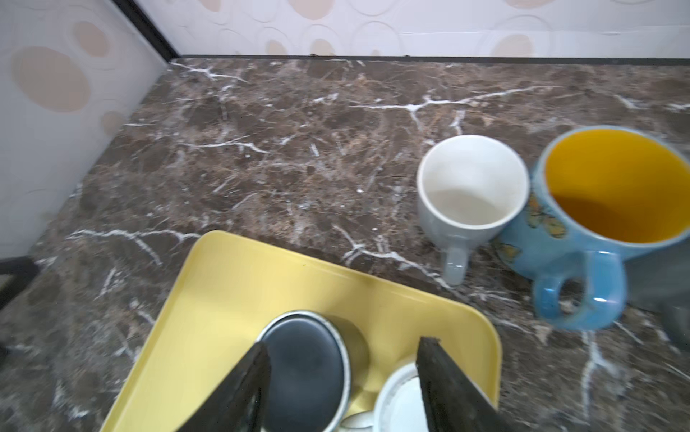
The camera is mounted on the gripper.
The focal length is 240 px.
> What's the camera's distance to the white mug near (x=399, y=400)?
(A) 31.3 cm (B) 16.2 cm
(B) 16.2 cm
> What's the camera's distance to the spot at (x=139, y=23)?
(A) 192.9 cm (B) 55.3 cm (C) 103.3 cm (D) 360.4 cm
(B) 55.3 cm
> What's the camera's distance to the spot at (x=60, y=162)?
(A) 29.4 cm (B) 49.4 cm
(B) 49.4 cm
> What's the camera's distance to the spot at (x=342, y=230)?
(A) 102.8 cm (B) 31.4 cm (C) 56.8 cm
(B) 31.4 cm
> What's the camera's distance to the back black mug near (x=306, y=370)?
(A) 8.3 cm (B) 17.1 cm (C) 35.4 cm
(B) 17.1 cm
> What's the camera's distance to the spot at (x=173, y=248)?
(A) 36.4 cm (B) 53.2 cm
(A) 36.4 cm
